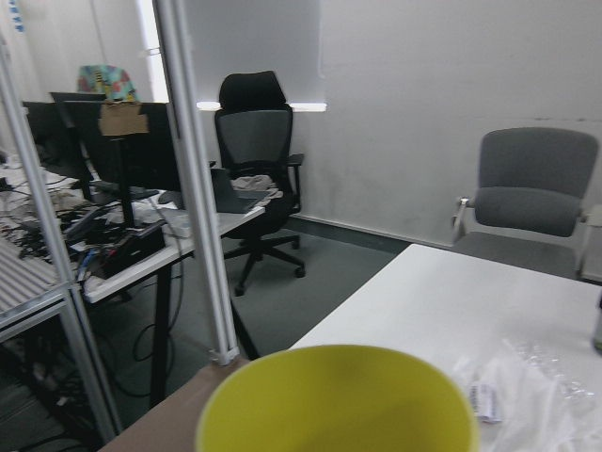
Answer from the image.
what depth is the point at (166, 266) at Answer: 4.3 ft.
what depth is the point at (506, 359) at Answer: 2.6 ft.
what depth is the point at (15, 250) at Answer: 4.7 ft.
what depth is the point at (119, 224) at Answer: 4.8 ft.
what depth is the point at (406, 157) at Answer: 8.5 ft.
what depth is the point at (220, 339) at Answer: 2.5 ft.
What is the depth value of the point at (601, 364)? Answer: 2.5 ft.
